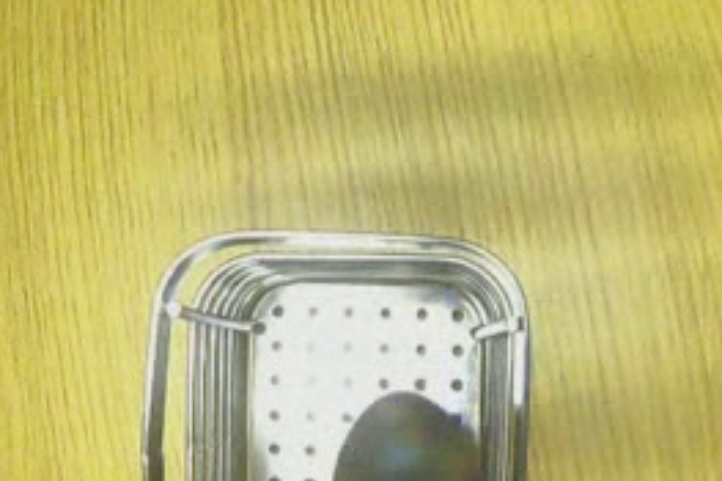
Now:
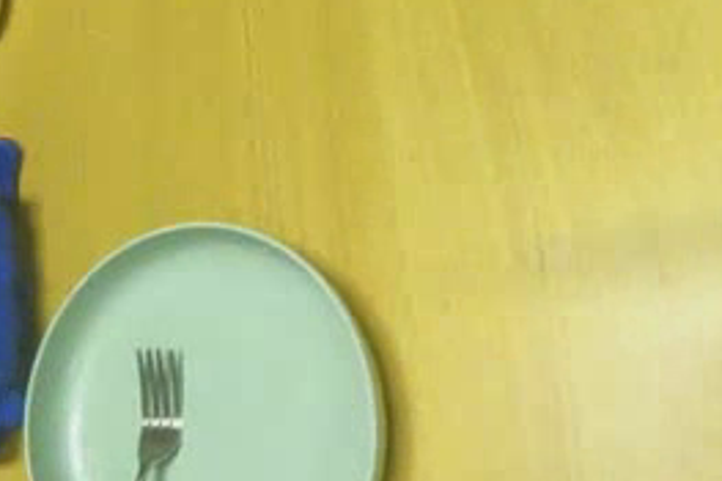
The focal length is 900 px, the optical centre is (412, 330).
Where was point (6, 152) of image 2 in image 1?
out of view
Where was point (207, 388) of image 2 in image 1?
out of view
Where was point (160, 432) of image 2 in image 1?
out of view
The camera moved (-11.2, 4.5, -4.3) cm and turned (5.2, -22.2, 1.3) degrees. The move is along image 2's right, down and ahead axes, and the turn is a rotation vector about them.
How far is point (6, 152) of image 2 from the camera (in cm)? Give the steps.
Same point in image 1: out of view, so can't triangulate
Depth by eye ≈ 48.0 cm
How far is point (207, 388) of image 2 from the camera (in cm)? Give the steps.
Same point in image 1: out of view, so can't triangulate
Depth by eye ≈ 40.8 cm
